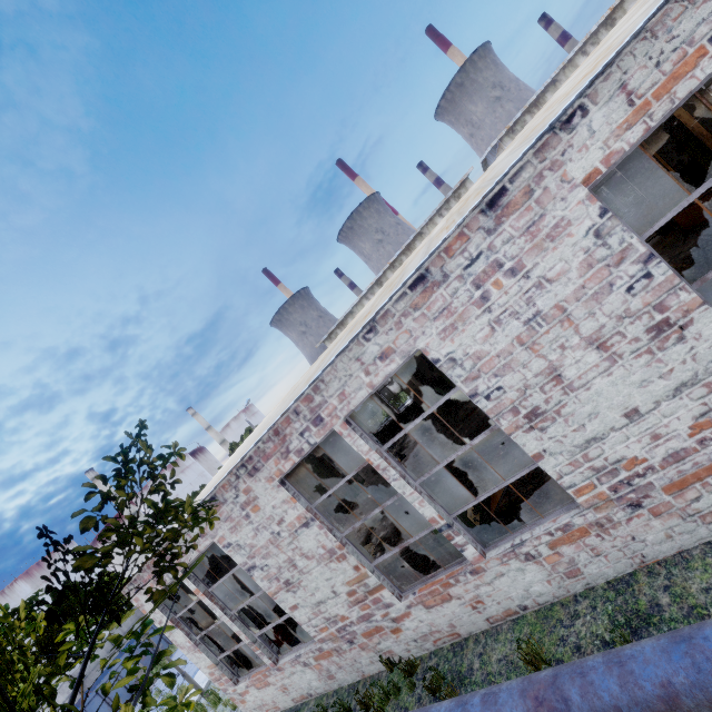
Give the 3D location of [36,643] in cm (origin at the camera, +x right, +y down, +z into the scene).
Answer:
(-2488, 2237, 2769)

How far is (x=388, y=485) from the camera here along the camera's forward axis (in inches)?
373

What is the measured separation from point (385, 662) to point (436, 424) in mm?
10167

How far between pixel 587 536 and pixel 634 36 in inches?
225

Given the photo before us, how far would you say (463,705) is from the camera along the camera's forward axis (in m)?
3.91

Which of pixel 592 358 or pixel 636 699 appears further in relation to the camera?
pixel 592 358

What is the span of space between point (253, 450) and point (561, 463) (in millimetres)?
4926

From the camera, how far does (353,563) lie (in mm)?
6559

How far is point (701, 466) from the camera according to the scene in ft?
14.0

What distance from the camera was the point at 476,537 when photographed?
586 cm

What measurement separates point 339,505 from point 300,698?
27.0 feet

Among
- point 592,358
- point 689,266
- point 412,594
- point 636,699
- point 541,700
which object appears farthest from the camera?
point 689,266

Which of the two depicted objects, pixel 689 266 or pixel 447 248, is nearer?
pixel 447 248

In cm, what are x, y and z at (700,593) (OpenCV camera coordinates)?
(402, 277, 415)

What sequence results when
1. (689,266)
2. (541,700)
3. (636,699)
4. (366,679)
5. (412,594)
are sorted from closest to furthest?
1. (636,699)
2. (541,700)
3. (412,594)
4. (366,679)
5. (689,266)

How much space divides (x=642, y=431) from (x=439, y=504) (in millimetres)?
2962

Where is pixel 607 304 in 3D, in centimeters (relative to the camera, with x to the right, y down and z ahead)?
(286, -59, 404)

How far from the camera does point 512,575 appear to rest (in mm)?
5566

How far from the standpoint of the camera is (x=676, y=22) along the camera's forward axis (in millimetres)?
3205

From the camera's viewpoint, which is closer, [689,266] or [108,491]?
[108,491]

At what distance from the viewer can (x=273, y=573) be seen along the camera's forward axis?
737cm

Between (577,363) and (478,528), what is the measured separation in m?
3.67

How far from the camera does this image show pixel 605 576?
5.08 metres
